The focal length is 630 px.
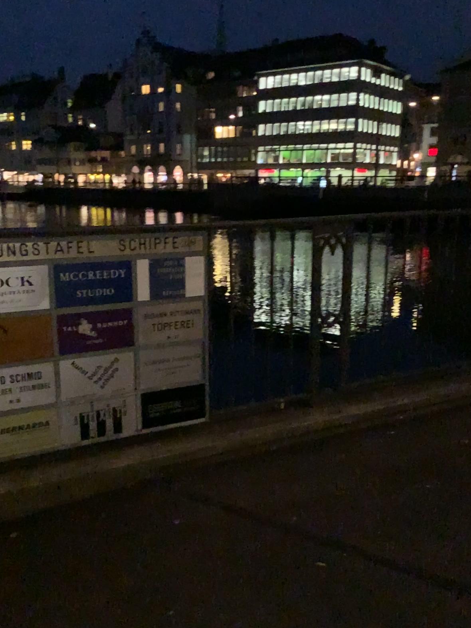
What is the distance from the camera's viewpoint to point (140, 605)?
6.61 ft

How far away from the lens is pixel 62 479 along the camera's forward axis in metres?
2.69

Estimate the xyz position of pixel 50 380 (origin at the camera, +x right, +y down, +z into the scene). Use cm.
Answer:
(-78, 28, 265)

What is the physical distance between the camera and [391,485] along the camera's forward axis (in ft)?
9.06

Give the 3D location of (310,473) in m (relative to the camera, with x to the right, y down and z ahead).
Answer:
(0.34, 0.73, 2.88)

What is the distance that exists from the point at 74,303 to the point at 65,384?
35 cm

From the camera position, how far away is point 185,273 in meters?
2.85

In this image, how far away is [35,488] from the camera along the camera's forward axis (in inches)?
103

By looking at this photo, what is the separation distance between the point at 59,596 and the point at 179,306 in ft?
4.25

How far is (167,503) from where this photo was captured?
8.63 ft

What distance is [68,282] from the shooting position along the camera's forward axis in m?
2.61

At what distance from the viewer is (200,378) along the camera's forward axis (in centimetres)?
298

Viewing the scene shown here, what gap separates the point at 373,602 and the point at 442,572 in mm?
304

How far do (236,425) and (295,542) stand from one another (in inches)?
36.5

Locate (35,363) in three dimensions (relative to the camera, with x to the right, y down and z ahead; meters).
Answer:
(-0.82, 0.20, 2.60)

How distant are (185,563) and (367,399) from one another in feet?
5.50

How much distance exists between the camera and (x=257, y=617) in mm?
1942
